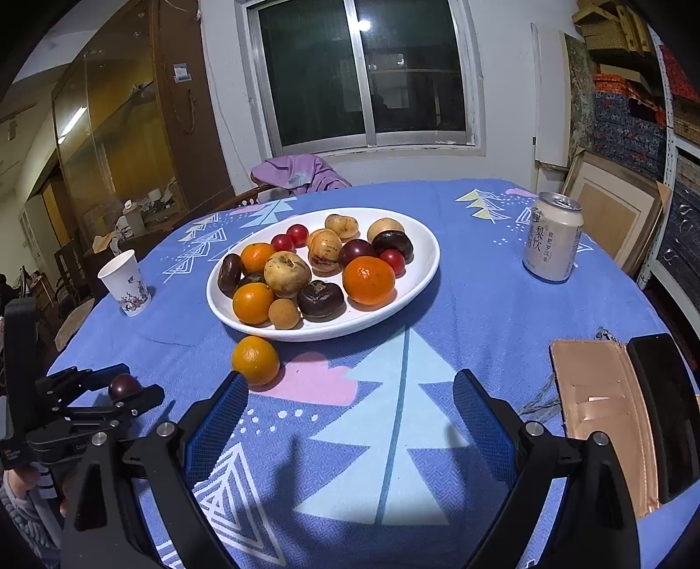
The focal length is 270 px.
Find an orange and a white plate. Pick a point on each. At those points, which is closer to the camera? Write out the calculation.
Orange: pixel (368, 277), depth ~ 22.3 cm
White plate: pixel (297, 335), depth ~ 18.8 cm
Depths: 18.8 < 22.3
Closer to the camera: white plate
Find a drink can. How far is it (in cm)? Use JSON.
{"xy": [558, 218], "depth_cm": 20.2}
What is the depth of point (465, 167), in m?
1.16
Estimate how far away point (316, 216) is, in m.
0.38
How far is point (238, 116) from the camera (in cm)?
109.2
